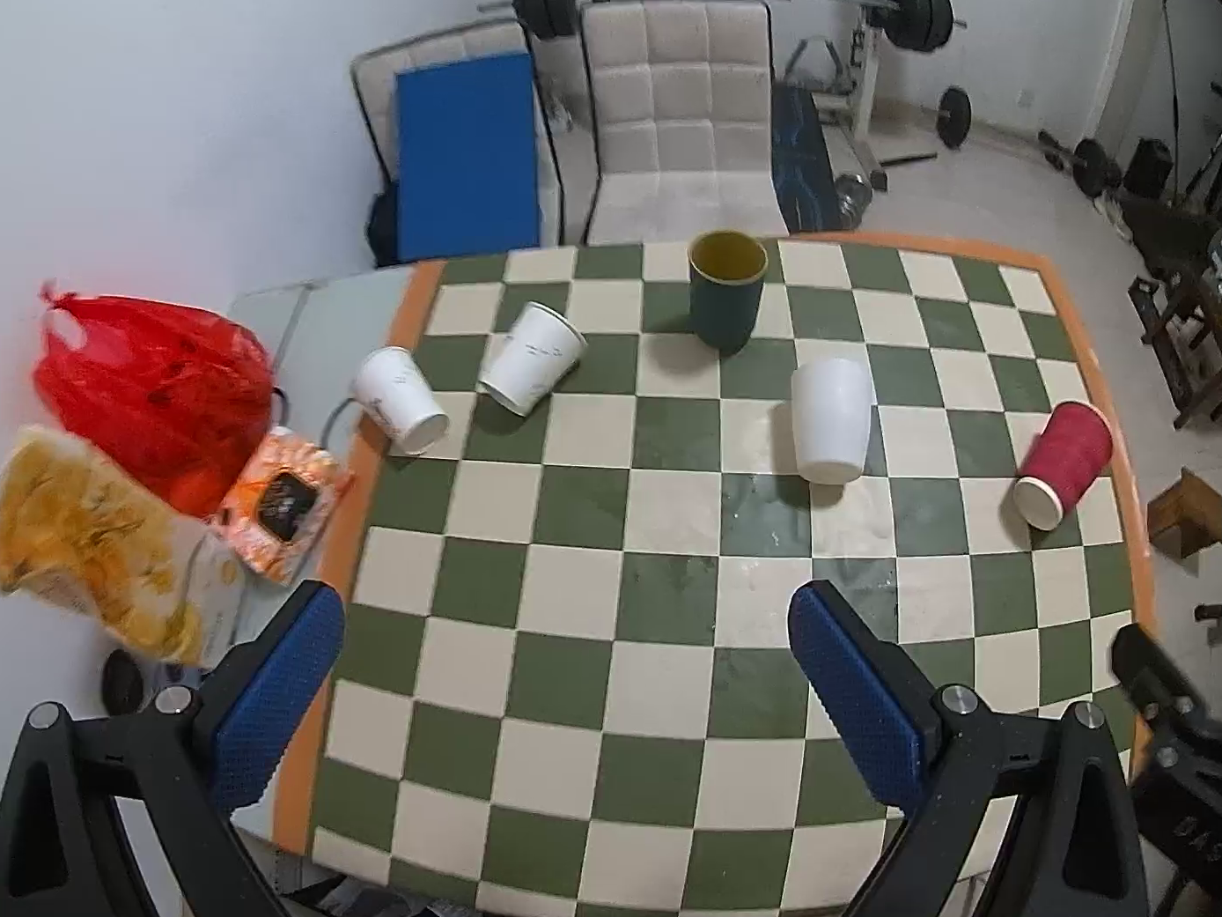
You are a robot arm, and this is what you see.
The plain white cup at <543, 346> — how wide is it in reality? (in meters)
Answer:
~0.059 m.
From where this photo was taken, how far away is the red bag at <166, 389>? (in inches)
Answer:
~17.4 in.
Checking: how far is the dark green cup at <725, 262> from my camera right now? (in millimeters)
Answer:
~467 mm.
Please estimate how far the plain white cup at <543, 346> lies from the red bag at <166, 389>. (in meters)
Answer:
~0.390 m.
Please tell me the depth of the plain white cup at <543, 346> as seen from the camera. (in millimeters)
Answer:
~483 mm.
